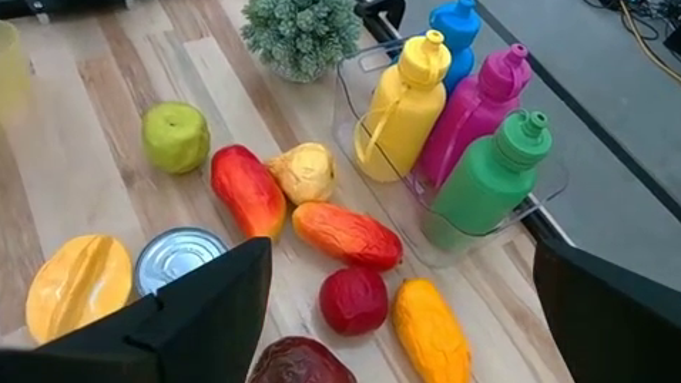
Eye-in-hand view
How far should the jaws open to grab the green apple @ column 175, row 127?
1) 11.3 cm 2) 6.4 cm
2
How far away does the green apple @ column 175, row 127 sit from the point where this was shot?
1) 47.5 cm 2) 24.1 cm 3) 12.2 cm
1
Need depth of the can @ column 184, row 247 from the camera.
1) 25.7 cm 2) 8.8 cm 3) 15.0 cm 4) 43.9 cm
4
